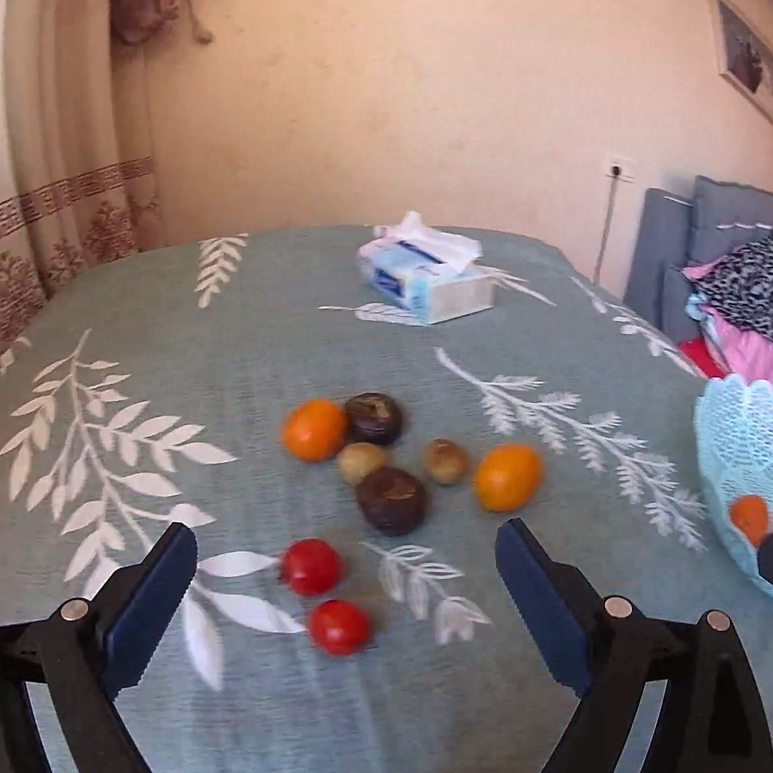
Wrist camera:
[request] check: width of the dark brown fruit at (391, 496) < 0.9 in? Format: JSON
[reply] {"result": false}
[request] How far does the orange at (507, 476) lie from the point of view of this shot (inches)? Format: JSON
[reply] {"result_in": 8.2}
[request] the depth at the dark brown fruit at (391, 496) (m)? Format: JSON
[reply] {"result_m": 0.206}
